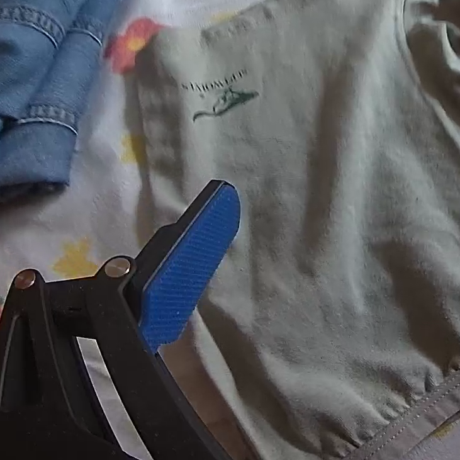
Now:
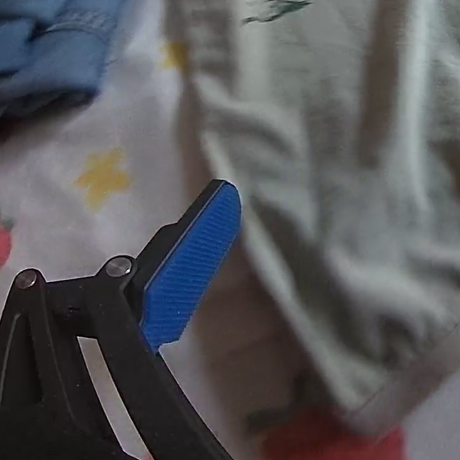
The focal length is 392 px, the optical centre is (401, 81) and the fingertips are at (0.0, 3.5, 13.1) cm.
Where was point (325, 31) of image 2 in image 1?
[272, 125]
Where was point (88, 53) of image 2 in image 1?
[55, 145]
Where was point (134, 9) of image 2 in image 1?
[99, 94]
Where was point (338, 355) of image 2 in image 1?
[276, 448]
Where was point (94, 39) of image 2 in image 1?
[60, 131]
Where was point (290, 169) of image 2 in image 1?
[232, 272]
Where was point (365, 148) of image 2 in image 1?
[303, 254]
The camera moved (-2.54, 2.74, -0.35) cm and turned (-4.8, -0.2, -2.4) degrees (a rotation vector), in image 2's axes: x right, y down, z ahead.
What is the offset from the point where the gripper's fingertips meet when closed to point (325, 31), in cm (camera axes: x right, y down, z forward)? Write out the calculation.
In image 1: (272, 125)
Lens distortion: small
With the camera's turn undone = (272, 125) rotated by (4.8, 0.2, 2.4) degrees = (273, 87)
Disparity in y = 87 - 31 = 56 px
Pixels from centre = 87 - 81 = 6 px
Depth = (focal length × move down - pixels from centre × move ahead) / disparity = (392 × 2.74 - 6 × (-0.35)) / 56 = (1074.08 - (-2.1)) / 56 = 1076.18 / 56 = 19.2 cm
Right of the camera = (x - centre x) × depth / focal length = (325 - 401) × 19.2 / 392 = -3.7 cm
Down from the camera = (y - centre y) × depth / focal length = (31 - 81) × 19.2 / 392 = -2.4 cm
Offset = (right, down, depth) - fingertips = (-3.7, -2.4, 19.2) - (0.0, 3.5, 13.1) = (-3.7, -5.9, 6.1) cm
If I closed now, would that point be between the fingertips? no
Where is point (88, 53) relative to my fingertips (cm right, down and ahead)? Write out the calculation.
In image 1: (55, 145)
Lens distortion: too large to triangulate
Depth by eye ≈ 14.0 cm
Right of the camera ≈ -14.8 cm
Down from the camera ≈ -1.3 cm
Offset = (right, down, depth) - fingertips = (-14.8, -1.3, 14.0) - (0.0, 3.5, 13.1) = (-14.8, -4.8, 0.9) cm
If I closed now, would that point be between the fingertips? no
